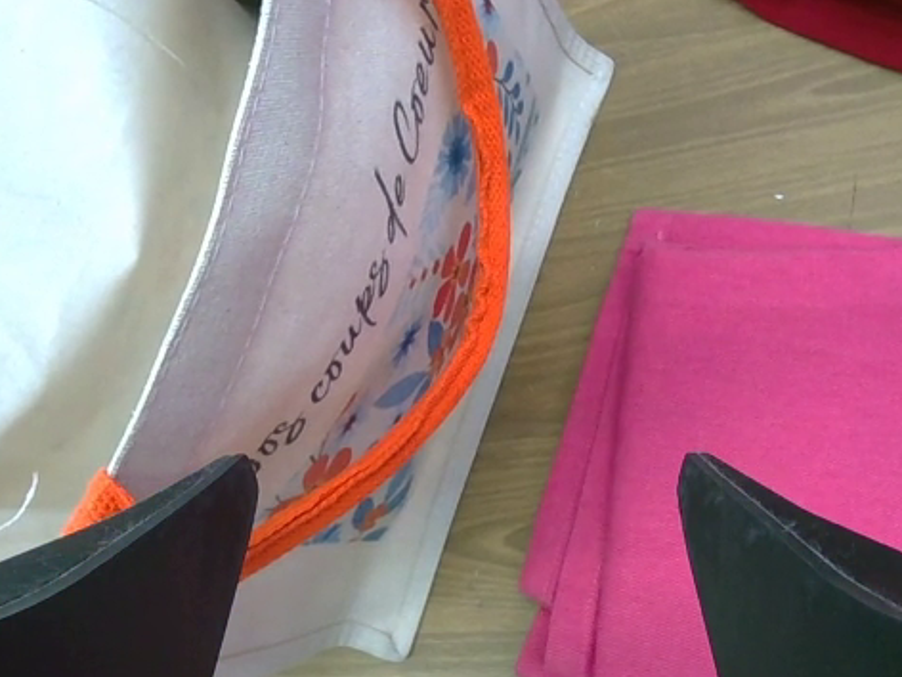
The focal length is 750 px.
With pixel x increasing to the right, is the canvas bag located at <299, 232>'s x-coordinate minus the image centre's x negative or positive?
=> negative
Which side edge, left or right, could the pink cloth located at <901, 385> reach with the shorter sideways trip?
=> right
